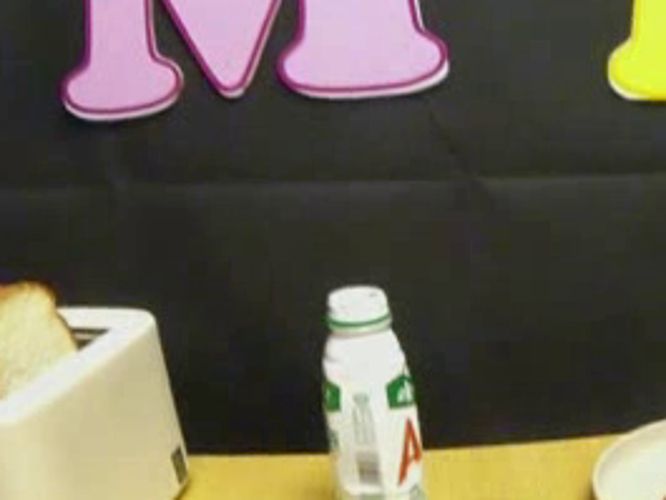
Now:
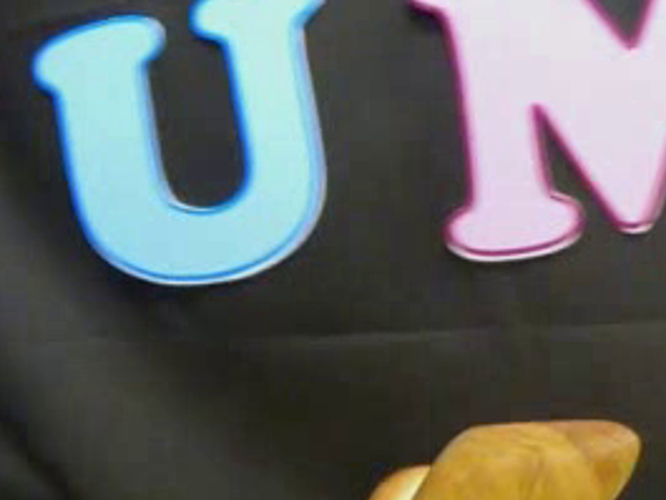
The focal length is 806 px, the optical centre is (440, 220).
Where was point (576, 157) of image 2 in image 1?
[183, 24]
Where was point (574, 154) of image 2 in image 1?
[181, 22]
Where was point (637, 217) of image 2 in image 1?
[233, 81]
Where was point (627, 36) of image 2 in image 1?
out of view
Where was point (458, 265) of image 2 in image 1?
[73, 124]
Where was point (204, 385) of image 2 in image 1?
out of view
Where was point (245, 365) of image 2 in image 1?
out of view
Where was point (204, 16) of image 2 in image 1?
out of view
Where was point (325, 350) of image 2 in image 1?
out of view
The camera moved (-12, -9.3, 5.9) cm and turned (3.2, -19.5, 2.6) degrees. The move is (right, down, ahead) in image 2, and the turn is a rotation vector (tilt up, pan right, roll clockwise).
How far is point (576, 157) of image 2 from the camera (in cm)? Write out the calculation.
Match in image 1: (183, 24)
Lens distortion: too large to triangulate
Depth ~ 69.0 cm
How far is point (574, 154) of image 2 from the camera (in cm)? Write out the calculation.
Match in image 1: (181, 22)
Lens distortion: too large to triangulate
Depth ~ 69.0 cm
